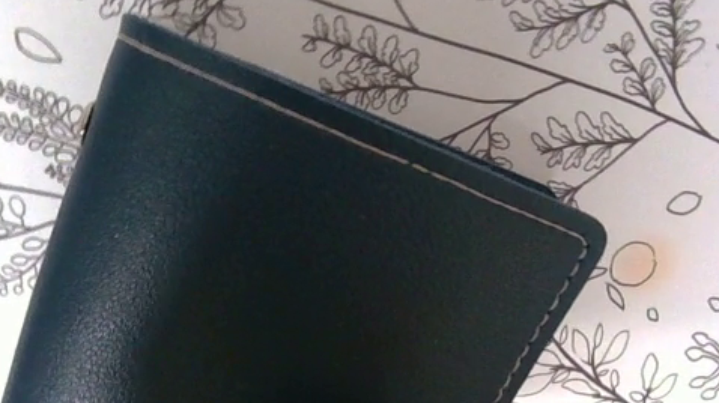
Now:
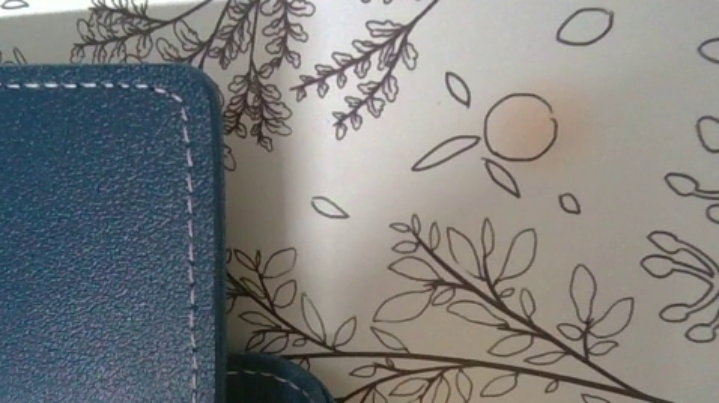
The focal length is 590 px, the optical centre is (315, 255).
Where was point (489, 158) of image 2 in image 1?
[610, 283]
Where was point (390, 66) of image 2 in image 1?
hidden
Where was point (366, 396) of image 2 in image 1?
out of view
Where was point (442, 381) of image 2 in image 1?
out of view
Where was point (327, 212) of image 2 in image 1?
hidden
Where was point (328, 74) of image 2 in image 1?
hidden
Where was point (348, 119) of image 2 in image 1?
hidden
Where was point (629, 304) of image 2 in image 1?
[674, 378]
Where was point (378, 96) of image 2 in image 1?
hidden
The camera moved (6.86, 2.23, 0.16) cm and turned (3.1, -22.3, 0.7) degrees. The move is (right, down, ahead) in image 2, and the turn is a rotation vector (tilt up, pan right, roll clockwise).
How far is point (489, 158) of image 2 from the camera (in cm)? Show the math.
In image 1: (610, 283)
Lens distortion: small
Without the rotation = (610, 283) rotated by (-3.1, 22.3, -0.7) degrees = (994, 325)
Shift in x = 994 - 489 = 505 px
Pixels from centre = 994 - 315 = 679 px
Depth = (focal length × move right - pixels from centre × move ahead) / shift = (590 × 6.86 - 679 × 0.16) / 505 = (4047.4 - 108.64) / 505 = 3938.76 / 505 = 7.8 cm
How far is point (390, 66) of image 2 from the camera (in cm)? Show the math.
In image 1: hidden, so can't triangulate
Depth by eye ≈ 7.8 cm
